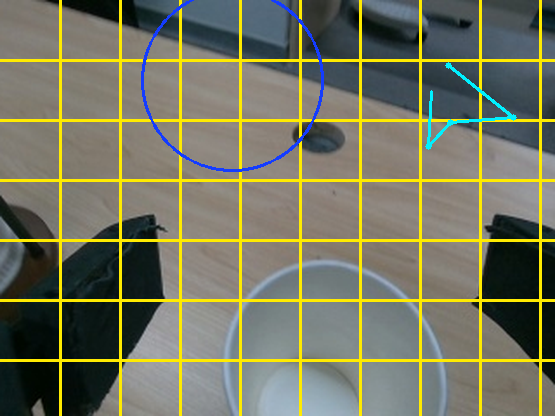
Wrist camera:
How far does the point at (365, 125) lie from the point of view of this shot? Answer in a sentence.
The range from the camera to the point at (365, 125) is 365 mm.

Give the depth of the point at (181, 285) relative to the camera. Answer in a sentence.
From the lens, the point at (181, 285) is about 246 mm away.

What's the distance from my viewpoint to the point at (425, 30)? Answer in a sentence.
The camera is separated from the point at (425, 30) by 1694 mm.

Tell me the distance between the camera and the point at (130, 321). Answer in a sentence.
The distance from the camera to the point at (130, 321) comes out to 75 mm.

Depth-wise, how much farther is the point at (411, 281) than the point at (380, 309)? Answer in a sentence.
The depth gap between the point at (380, 309) and the farther point at (411, 281) is 99 mm.

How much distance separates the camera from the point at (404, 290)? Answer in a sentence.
The point at (404, 290) lies at roughly 249 mm from the camera.

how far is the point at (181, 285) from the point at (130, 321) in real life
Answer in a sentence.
The actual distance between the point at (130, 321) and the point at (181, 285) is close to 176 mm.

